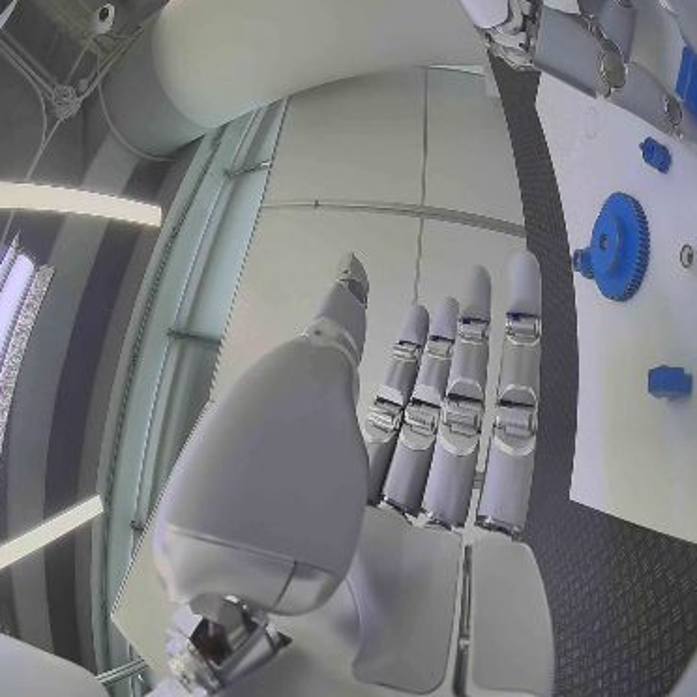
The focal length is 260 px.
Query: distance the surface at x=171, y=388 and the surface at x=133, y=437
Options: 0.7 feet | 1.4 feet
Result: 1.4 feet
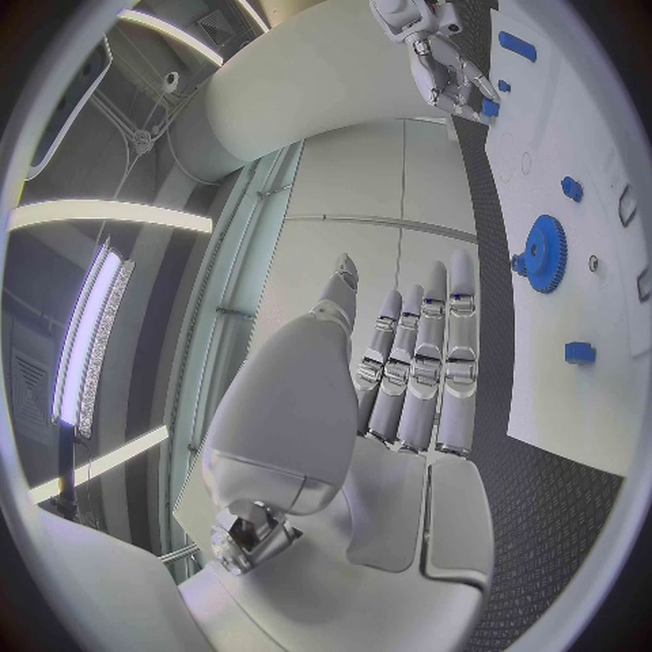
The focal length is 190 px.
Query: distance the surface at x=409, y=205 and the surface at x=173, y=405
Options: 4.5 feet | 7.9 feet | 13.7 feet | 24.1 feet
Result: 7.9 feet
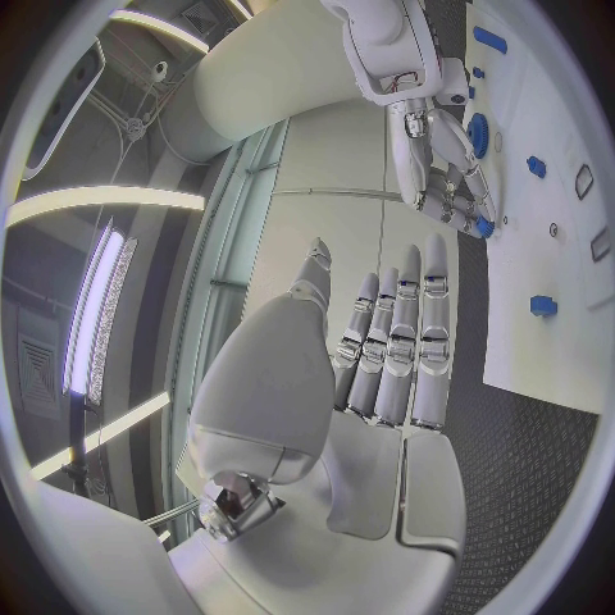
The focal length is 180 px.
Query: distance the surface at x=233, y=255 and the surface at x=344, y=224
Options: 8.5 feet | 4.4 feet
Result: 4.4 feet
